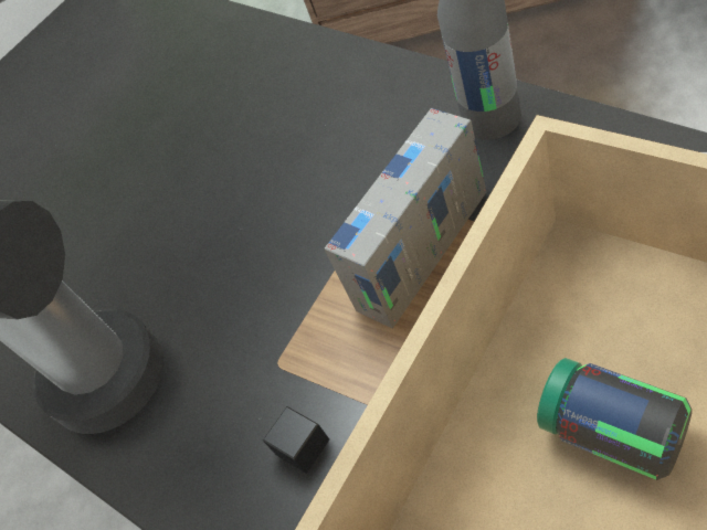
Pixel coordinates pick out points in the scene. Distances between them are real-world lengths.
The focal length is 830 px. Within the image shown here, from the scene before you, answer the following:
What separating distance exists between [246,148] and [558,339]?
411 millimetres

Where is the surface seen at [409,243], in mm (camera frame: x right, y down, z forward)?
(47, -18, 693)

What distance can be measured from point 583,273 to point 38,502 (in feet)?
3.93

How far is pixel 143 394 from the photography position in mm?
739

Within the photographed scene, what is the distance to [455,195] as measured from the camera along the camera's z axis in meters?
0.73

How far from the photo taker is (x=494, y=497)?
0.62 meters

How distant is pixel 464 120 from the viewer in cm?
70.5

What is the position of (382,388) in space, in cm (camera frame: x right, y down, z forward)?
(2.0, 8.3, 56.0)

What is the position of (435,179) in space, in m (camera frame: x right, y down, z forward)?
(0.069, -0.071, 0.691)

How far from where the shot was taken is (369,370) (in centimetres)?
70.8

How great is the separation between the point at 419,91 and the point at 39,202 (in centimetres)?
44.0

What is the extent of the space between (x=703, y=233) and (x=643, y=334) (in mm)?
93

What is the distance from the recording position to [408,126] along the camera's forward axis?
0.86 m

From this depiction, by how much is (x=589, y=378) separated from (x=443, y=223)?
0.21 meters

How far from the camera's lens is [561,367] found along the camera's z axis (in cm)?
59.8

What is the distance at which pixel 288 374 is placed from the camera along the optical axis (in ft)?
2.39

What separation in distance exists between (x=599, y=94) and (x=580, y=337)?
1170 mm

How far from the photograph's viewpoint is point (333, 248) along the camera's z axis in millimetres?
664
